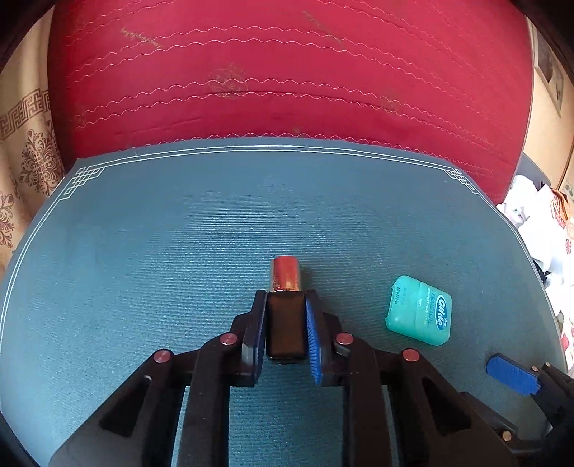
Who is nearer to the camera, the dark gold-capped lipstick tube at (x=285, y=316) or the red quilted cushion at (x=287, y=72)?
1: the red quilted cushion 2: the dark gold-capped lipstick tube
2

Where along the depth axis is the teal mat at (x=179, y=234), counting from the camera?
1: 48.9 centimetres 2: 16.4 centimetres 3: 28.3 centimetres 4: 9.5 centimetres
2

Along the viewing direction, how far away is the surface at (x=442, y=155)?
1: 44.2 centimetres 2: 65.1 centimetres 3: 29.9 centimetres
1

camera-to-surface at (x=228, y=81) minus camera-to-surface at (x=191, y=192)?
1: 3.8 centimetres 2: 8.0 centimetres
2

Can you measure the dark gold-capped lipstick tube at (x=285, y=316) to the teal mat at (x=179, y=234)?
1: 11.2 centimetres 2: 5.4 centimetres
1

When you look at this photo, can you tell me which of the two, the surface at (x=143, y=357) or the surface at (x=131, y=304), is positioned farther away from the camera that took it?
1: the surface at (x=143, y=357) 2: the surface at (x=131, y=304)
2

